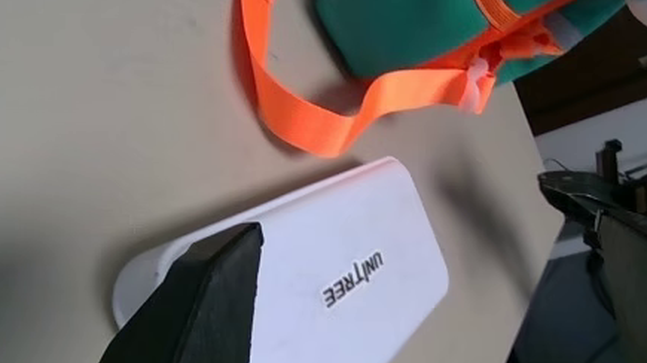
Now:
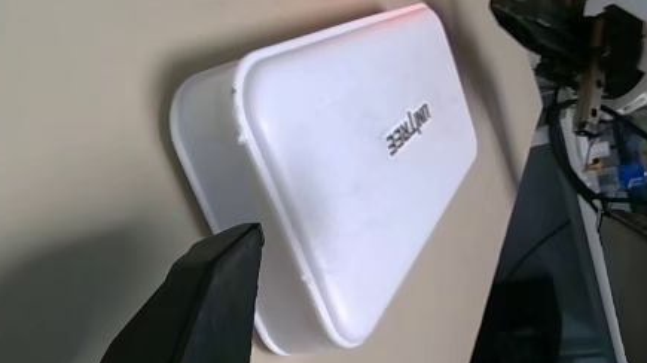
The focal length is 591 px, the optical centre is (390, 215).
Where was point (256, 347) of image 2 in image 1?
out of view
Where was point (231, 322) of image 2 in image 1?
on the gripper
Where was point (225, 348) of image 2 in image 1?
on the gripper
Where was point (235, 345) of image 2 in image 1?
on the gripper
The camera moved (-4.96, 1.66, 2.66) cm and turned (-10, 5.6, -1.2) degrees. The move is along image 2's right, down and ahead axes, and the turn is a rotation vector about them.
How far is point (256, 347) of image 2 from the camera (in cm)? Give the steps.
In image 1: out of view, so can't triangulate
Estimated depth ≈ 16.2 cm
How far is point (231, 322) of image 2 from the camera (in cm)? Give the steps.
In image 1: it moves with the camera, so can't triangulate
Estimated depth ≈ 10.4 cm
